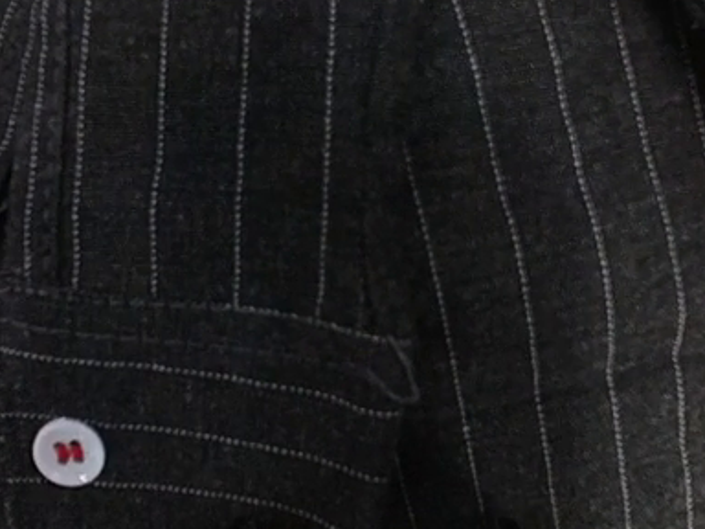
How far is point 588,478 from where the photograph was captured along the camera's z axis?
0.087m

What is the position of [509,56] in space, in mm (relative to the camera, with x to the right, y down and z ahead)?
(21, -28, 79)

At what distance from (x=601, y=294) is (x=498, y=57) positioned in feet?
0.117

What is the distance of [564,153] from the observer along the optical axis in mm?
81

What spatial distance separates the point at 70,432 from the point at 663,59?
0.101 metres

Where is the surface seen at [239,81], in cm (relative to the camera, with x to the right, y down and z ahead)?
(-1.5, -2.4, 7.8)

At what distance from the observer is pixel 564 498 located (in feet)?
0.287

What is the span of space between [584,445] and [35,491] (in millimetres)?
84

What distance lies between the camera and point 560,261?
0.271ft

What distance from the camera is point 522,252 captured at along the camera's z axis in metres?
0.083

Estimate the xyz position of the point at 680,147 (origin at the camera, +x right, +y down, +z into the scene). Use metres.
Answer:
(0.047, -0.016, 0.080)

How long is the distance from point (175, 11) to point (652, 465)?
97mm

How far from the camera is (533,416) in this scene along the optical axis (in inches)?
3.41

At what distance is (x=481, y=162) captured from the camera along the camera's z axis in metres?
0.081

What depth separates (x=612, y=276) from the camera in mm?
82

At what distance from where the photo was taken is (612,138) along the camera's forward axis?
8.0 centimetres

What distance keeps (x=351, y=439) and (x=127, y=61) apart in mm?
60

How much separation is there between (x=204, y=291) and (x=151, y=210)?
0.013m
